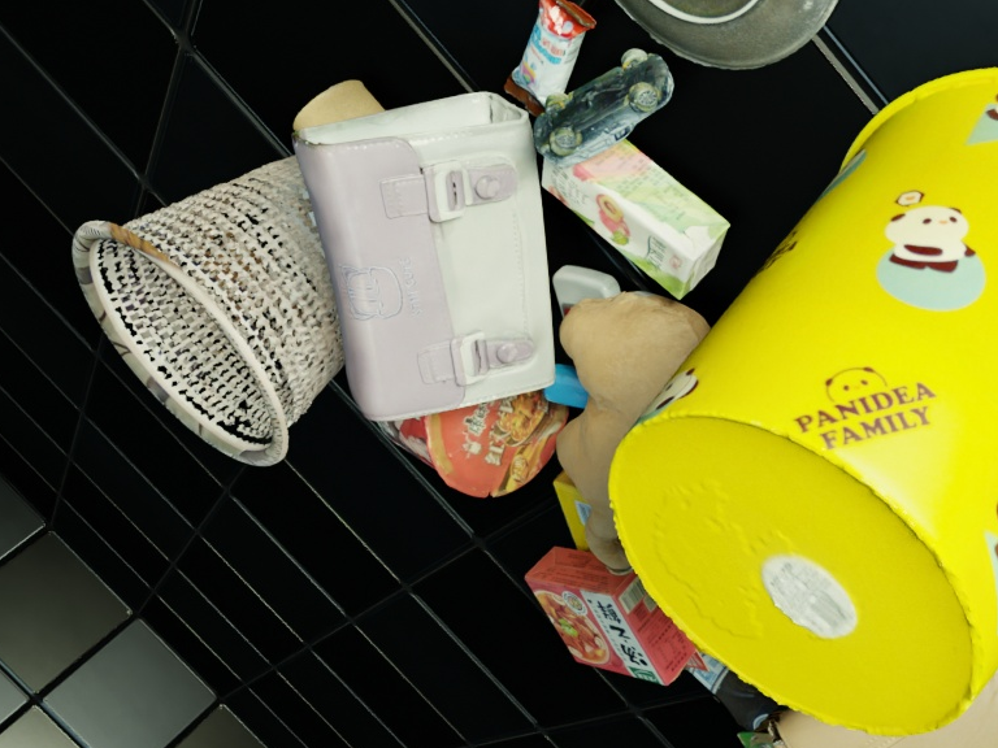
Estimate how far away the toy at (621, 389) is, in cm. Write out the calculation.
Edge pixels: (674, 301), (592, 553)
Real size ≈ 18.7 cm
Size in pixels = sqrt((674 - 592)^2 + (553 - 301)^2) = 265 px
Focal length ≈ 1190 px
Distance from the camera = focal length * real size / size in pixels = 1190 * 18.7 / 265 = 84.0 cm
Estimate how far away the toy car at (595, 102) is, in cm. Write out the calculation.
Edge pixels: (535, 148), (669, 69)
Real size ≈ 9.1 cm
Size in pixels = sqrt((669 - 535)^2 + (148 - 69)^2) = 156 px
Distance from the camera = focal length * real size / size in pixels = 1190 * 9.1 / 156 = 69.4 cm
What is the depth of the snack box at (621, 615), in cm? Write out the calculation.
Edge pixels: (552, 547), (668, 685)
Real size ≈ 14.9 cm
Size in pixels = sqrt((668 - 552)^2 + (685 - 547)^2) = 180 px
Distance from the camera = focal length * real size / size in pixels = 1190 * 14.9 / 180 = 98.5 cm
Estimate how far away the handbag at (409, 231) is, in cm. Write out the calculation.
Edge pixels: (423, 102), (423, 416)
Real size ≈ 21.1 cm
Size in pixels = 416 - 102 = 314 px
Distance from the camera = focal length * real size / size in pixels = 1190 * 21.1 / 314 = 80.0 cm
